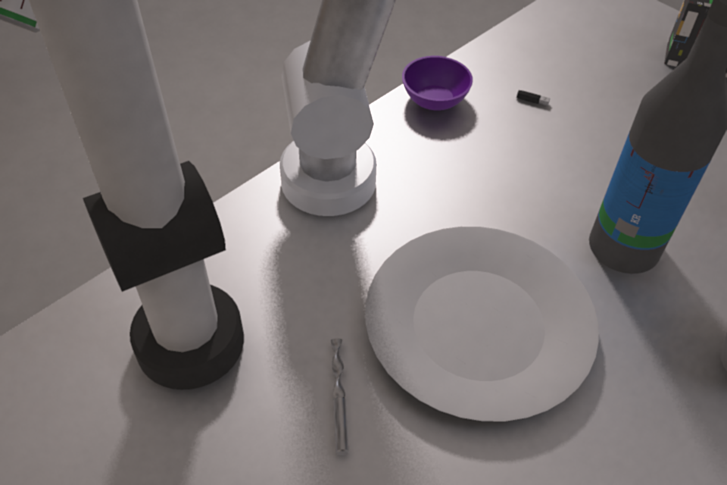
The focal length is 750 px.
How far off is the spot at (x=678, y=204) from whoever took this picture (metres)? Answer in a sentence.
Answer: The camera is separated from the spot at (x=678, y=204) by 0.708 m.
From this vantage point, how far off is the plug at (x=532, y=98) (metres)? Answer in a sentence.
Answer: The distance from the camera to the plug at (x=532, y=98) comes out to 0.951 m.
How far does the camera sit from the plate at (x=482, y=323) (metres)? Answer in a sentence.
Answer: The scene depth at the plate at (x=482, y=323) is 0.739 m.
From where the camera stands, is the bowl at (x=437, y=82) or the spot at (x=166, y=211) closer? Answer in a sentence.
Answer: Of the bowl at (x=437, y=82) and the spot at (x=166, y=211), the shallower in depth is the spot at (x=166, y=211).
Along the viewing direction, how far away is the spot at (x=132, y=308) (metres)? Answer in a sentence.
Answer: The camera is separated from the spot at (x=132, y=308) by 0.748 m.
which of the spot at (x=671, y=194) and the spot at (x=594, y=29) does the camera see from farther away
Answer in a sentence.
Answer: Between the spot at (x=594, y=29) and the spot at (x=671, y=194), the one that lies farther from the camera is the spot at (x=594, y=29).
